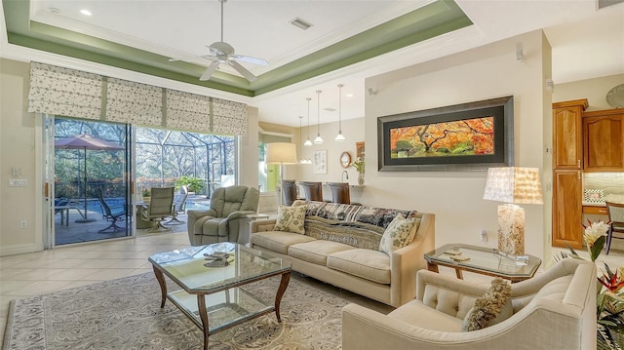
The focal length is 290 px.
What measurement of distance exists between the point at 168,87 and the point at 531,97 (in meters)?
5.65

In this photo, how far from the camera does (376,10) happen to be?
368 cm

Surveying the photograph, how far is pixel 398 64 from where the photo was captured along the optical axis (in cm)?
423

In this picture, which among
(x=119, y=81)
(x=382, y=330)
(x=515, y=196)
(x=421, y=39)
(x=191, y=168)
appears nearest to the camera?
(x=382, y=330)

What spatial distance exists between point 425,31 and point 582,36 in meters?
1.80

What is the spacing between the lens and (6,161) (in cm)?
416

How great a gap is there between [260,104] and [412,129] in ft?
12.4

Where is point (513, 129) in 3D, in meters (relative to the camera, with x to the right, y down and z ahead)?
(2.39, -0.54, 3.42)

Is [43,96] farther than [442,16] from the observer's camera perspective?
Yes

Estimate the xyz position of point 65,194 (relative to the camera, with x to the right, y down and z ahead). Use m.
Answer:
(-4.07, 0.32, 4.76)

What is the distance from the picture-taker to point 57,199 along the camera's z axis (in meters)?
4.66

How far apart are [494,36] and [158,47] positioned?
4838mm

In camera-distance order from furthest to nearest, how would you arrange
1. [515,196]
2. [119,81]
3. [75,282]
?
[119,81]
[75,282]
[515,196]

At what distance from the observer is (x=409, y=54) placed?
3.96 metres

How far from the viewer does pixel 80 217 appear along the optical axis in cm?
493

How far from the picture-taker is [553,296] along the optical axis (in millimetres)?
981

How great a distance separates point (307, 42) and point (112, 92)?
3.35m

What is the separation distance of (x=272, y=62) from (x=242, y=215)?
2914 millimetres

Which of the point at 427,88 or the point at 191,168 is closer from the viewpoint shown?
the point at 427,88

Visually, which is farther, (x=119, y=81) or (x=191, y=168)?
(x=191, y=168)

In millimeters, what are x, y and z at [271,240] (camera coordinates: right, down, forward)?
(-493, 795, 3504)

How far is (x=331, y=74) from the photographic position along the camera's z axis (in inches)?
193

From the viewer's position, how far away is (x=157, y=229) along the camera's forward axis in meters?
5.97
